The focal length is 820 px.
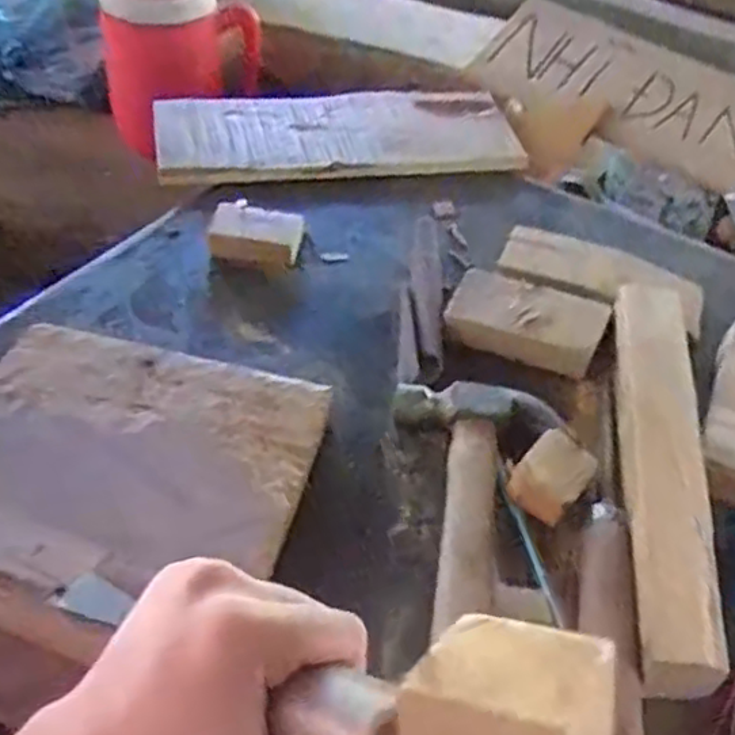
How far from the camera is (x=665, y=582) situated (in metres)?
0.441

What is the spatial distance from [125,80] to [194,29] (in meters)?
0.176

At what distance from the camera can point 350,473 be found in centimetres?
52.2

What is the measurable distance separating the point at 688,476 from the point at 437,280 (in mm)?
262

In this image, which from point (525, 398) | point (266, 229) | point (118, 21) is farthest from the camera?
point (118, 21)

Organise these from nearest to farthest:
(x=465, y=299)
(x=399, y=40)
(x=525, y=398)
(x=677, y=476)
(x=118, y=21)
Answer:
(x=677, y=476)
(x=525, y=398)
(x=465, y=299)
(x=118, y=21)
(x=399, y=40)

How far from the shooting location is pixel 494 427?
21.55 inches

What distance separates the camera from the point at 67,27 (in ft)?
3.646

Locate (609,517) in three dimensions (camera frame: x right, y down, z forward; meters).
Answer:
(0.145, 0.090, 0.485)

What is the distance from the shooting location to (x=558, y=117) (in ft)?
3.007

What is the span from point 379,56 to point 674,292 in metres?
0.578

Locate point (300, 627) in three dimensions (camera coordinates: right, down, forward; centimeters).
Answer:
(-2.2, 8.3, 25.7)

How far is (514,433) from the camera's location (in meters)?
0.540

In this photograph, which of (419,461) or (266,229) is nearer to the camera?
(419,461)

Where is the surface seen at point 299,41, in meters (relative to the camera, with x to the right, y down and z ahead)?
(-0.086, -0.409, 1.077)

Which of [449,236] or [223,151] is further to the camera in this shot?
[223,151]

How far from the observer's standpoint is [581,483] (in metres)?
0.496

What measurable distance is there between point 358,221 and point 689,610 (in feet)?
1.427

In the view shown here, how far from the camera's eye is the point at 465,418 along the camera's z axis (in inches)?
21.77

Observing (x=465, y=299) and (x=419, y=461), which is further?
(x=465, y=299)

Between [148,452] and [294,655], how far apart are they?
28.4cm

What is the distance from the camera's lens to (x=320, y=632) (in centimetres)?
25.9

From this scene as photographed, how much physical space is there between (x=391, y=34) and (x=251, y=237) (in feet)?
2.449
